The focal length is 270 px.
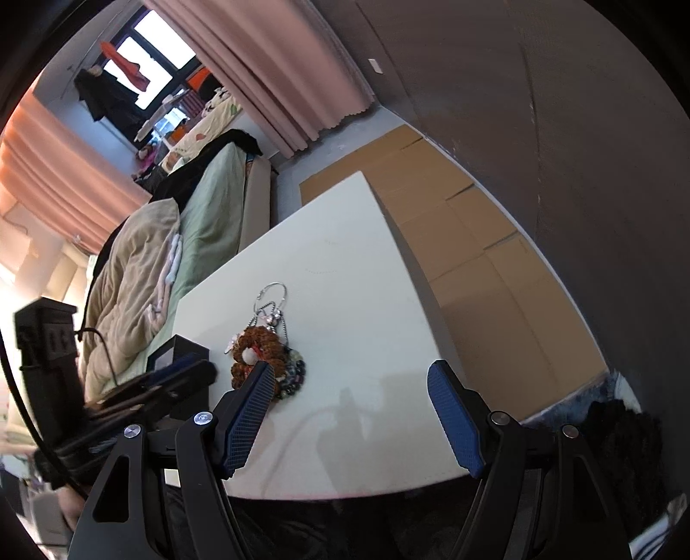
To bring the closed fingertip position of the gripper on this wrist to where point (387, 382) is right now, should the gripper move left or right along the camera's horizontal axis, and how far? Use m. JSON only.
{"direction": "right", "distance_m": 0.028}

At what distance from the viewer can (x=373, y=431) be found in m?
0.178

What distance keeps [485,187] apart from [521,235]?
9.11 inches

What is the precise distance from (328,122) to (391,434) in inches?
68.17

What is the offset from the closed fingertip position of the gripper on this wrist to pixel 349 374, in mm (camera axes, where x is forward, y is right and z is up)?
(84, -1, -28)

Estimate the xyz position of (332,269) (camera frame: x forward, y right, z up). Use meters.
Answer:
(0.279, -0.017, 0.029)

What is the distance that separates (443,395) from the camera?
93 millimetres

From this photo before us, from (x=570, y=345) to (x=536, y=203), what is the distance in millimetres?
337

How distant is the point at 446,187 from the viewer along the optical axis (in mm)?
831

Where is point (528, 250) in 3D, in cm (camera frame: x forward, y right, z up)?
(58.9, 48.3, 12.4)

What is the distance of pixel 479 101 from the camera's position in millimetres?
438

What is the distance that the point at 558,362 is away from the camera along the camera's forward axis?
0.442 meters

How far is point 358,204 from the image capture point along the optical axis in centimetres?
30.4

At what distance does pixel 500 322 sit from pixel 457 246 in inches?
10.26

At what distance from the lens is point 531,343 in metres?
0.496

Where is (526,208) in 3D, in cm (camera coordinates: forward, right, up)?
(53.8, 45.2, 22.4)

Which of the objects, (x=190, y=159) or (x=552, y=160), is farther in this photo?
(x=190, y=159)

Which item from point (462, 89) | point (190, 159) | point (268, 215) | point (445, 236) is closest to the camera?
point (462, 89)

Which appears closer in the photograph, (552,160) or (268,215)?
(552,160)

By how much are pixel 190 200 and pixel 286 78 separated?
3.093ft

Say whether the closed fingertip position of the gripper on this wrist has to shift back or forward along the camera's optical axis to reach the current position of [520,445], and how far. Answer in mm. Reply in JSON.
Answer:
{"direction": "back", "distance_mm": 74}

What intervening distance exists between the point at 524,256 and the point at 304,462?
27.08 inches

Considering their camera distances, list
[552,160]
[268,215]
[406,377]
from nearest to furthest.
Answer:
1. [406,377]
2. [552,160]
3. [268,215]

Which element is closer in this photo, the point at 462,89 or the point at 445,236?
the point at 462,89

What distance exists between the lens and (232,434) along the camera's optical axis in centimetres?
6.7

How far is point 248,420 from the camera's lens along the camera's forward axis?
0.079m

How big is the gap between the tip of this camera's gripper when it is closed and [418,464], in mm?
91
